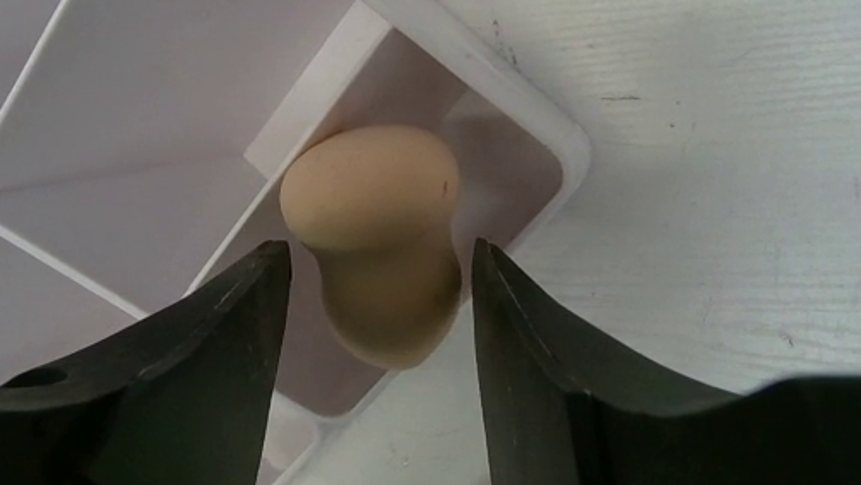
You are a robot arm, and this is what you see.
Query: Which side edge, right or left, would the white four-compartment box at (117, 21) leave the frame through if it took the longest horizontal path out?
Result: Right.
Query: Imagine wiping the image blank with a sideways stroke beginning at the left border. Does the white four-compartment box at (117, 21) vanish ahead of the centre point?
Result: Yes.
